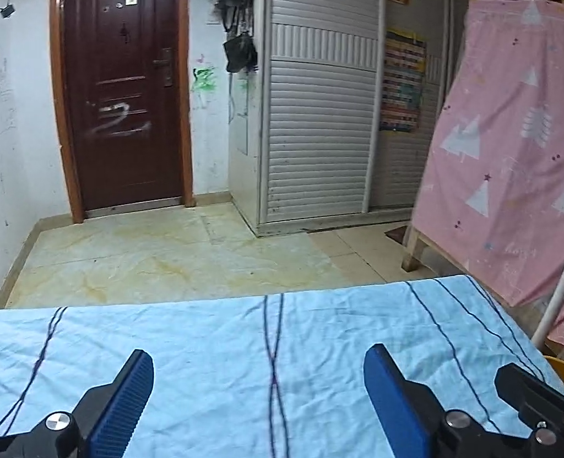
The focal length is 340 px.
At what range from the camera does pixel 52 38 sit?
1514mm

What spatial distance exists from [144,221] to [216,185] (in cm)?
59.7

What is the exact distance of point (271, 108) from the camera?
172.0cm

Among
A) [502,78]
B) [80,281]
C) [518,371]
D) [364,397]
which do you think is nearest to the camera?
[518,371]

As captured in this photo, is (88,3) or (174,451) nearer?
(174,451)

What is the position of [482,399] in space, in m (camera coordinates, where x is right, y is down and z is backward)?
(0.171, 0.135, -0.219)

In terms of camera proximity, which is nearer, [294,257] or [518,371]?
[518,371]

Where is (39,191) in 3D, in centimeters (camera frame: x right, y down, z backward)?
(-167.2, -31.3, -191.1)

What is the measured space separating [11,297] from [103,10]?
6.064 feet

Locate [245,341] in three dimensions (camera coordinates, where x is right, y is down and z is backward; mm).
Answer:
(-30, 94, -272)

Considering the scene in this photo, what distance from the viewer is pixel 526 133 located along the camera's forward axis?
1.095 m

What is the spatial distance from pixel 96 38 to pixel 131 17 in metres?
0.260

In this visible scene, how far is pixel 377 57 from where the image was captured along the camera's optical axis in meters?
1.797

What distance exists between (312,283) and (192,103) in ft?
4.676

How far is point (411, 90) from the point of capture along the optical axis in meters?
2.027

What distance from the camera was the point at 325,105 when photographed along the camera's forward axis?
1824 millimetres

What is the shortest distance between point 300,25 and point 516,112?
3.735 ft

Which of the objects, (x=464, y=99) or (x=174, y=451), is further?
(x=464, y=99)

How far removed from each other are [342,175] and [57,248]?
6.105 ft

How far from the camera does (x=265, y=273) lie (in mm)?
1709

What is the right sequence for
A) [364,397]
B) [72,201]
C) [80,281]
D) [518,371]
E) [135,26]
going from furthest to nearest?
1. [72,201]
2. [135,26]
3. [80,281]
4. [364,397]
5. [518,371]

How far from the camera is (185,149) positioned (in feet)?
7.287

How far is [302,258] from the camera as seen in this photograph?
1.853m
